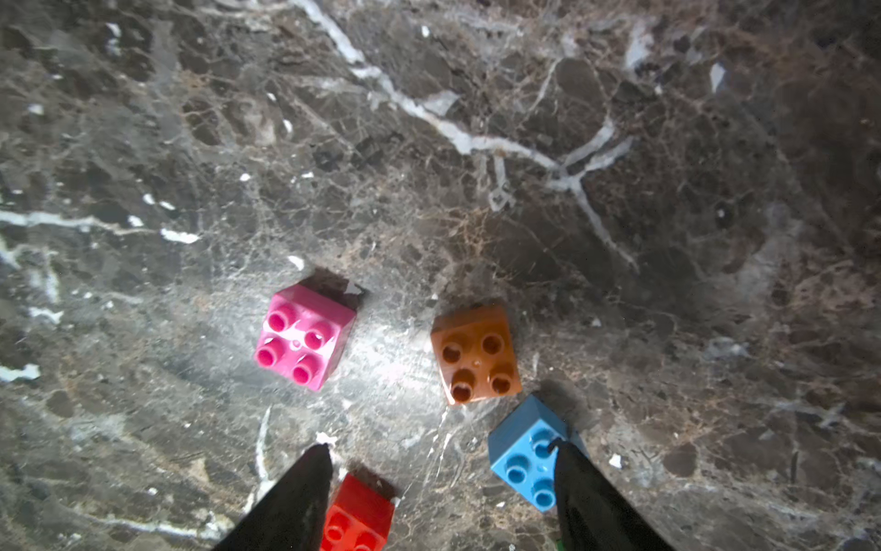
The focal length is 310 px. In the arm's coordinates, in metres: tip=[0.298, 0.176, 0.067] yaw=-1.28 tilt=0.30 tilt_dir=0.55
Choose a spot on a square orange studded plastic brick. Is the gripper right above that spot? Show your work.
Square orange studded plastic brick: at (469, 334)
Where the gripper would land: (444, 400)
Offset right in the image ≈ 0.010 m
Offset up in the image ≈ 0.025 m
Image right, in the arm's axes = (cos(yaw), sin(yaw)) = (cos(-1.28), sin(-1.28)) = (0.287, -0.958)
Image up, in the arm's axes = (-sin(yaw), cos(yaw)) = (0.958, 0.287)
Move = offset right · image right + offset up · image up = 0.010 · (0.287, -0.958) + 0.025 · (0.958, 0.287) = (0.027, -0.002) m
Target = tip + move = (0.298, 0.176) + (0.027, -0.002) = (0.325, 0.174) m
Distance to move = √(0.027² + (-0.002)²) = 0.027 m
Lined up (within 0.02 m)? 0.027 ≥ 0.02, so no
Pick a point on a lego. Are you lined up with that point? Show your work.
Lego: at (307, 324)
Where the gripper would land: (444, 400)
Offset right in the image ≈ -0.059 m
Offset up in the image ≈ 0.027 m
Image right, in the arm's axes = (cos(yaw), sin(yaw)) = (cos(-1.28), sin(-1.28)) = (0.287, -0.958)
Image up, in the arm's axes = (-sin(yaw), cos(yaw)) = (0.958, 0.287)
Move = offset right · image right + offset up · image up = -0.059 · (0.287, -0.958) + 0.027 · (0.958, 0.287) = (0.009, 0.064) m
Target = tip + move = (0.298, 0.176) + (0.009, 0.064) = (0.307, 0.240) m
Distance to move = √(0.009² + 0.064²) = 0.065 m
Lined up (within 0.02 m)? 0.065 ≥ 0.02, so no
